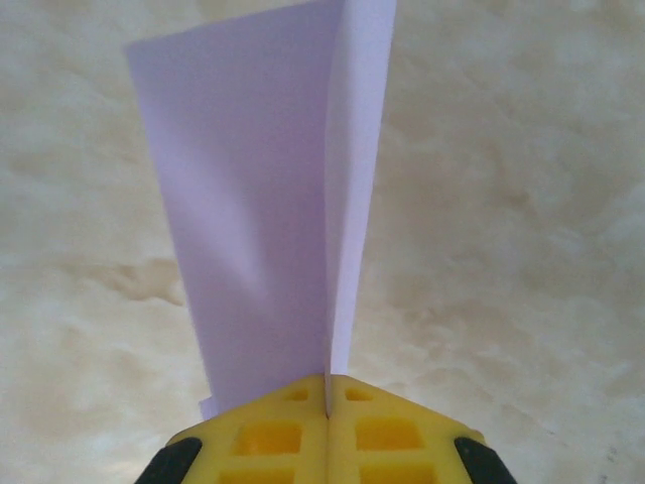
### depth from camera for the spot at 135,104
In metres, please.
Roughly 0.251 m.

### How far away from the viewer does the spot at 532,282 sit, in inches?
Roughly 8.7 in.

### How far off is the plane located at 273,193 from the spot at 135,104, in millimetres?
Roughly 108 mm.

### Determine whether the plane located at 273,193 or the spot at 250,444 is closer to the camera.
The spot at 250,444.

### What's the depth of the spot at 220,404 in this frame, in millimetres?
Roughly 226 mm.

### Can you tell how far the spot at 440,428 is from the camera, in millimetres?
Roughly 67 mm.

